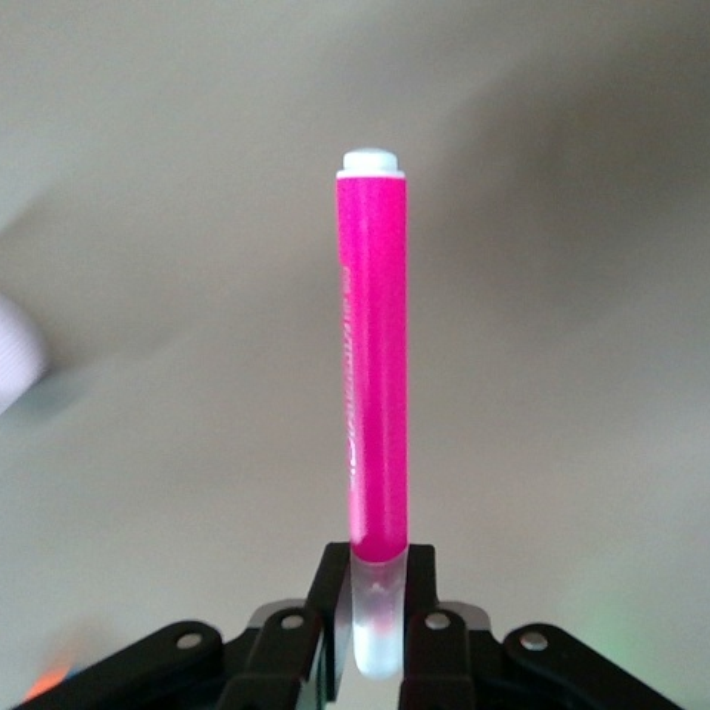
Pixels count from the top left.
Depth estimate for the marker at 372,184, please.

~0.116 meters

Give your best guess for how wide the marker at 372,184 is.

~0.014 meters

